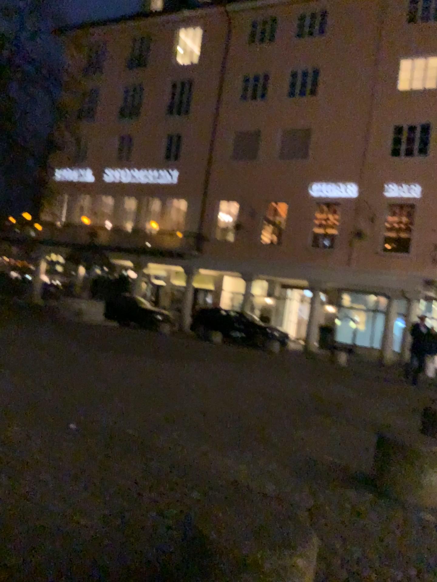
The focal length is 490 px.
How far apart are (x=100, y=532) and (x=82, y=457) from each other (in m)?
0.92

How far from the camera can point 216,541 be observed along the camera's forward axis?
1616 mm

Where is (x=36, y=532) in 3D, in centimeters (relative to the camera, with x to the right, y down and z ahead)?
(-81, 111, 218)

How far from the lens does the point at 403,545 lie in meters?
2.58

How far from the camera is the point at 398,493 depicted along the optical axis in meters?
3.32

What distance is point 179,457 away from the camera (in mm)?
3393

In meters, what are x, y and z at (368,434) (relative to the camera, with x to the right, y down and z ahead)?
(1.52, 1.51, 4.92)

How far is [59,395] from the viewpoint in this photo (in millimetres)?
4508

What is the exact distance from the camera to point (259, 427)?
4539 mm

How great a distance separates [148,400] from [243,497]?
10.1ft

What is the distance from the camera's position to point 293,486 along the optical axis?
3178 millimetres

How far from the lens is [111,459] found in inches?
124

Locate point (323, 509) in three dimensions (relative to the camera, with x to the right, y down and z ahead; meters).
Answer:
(0.63, 1.34, 2.91)

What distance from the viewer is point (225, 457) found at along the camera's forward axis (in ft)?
11.6
